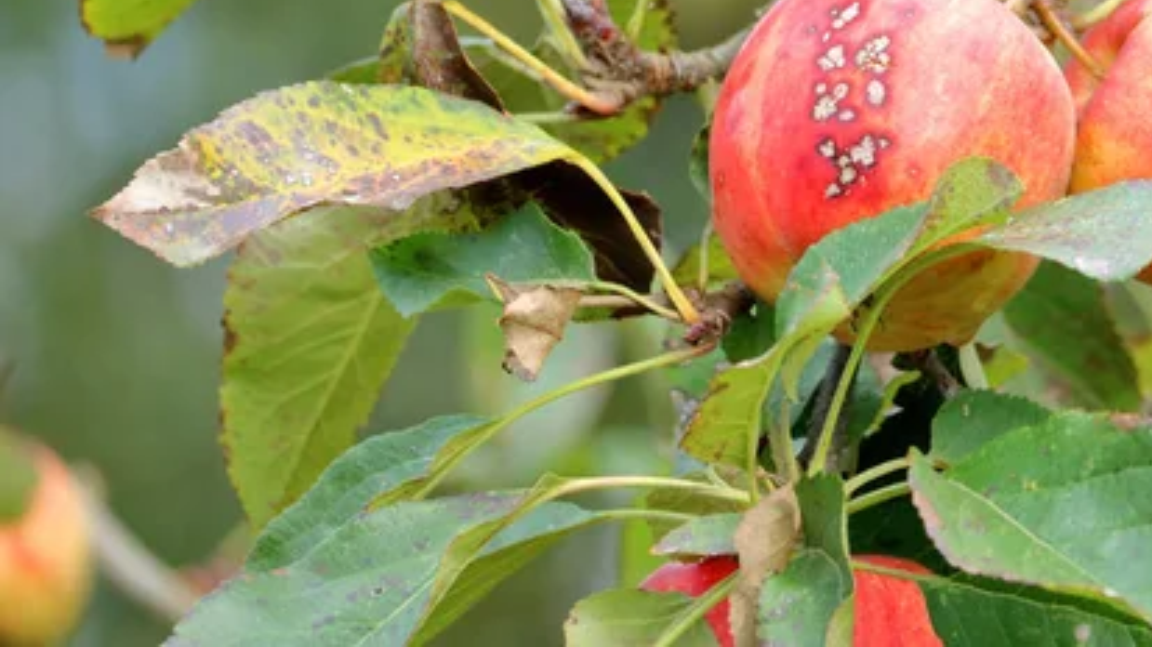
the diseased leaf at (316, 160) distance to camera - 57 centimetres.
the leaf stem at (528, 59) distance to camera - 63 centimetres.
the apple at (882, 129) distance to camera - 56 centimetres.
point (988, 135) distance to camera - 56 centimetres.
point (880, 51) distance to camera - 56 centimetres.
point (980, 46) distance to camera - 57 centimetres.
